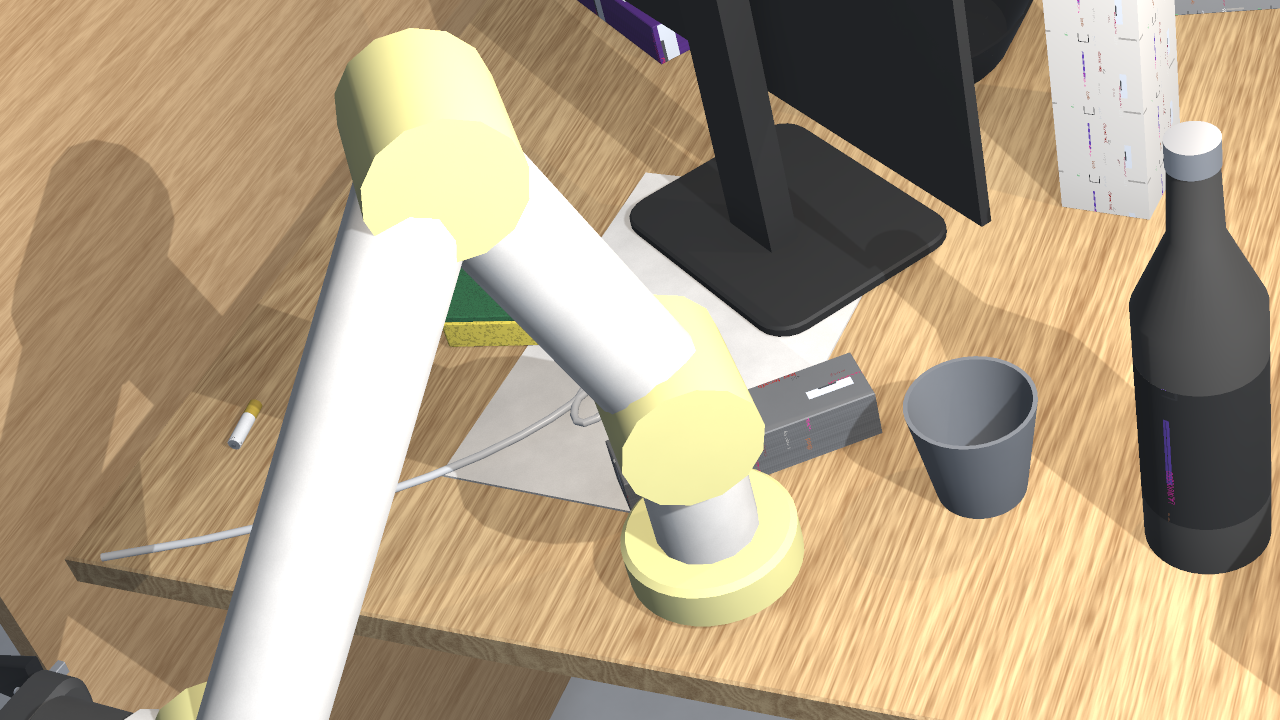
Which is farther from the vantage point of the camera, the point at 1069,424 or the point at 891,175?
the point at 891,175

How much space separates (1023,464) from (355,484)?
0.452m

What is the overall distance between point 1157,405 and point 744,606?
0.938 ft

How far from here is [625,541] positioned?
4.213ft

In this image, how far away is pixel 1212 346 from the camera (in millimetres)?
1089

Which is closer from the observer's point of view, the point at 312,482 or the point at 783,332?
the point at 312,482

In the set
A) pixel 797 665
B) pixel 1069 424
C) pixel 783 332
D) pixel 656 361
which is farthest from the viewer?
pixel 783 332

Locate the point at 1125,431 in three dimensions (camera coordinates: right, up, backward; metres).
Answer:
(0.320, -0.047, -1.313)

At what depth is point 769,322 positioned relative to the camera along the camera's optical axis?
4.764ft

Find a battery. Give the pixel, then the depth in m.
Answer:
[245, 424], 1.498 m

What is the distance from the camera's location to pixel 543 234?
1074 millimetres

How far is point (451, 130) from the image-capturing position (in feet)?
3.270

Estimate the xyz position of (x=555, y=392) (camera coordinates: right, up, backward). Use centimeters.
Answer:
(-6.2, -2.4, -146.1)

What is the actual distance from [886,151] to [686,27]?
19.4 cm

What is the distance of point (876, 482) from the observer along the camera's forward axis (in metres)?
1.327

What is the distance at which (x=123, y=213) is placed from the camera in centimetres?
158.5

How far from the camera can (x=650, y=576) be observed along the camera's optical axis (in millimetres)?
1257

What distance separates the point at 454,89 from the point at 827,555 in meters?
0.435

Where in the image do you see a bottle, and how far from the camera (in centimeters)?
(1202,374), 110.3 centimeters
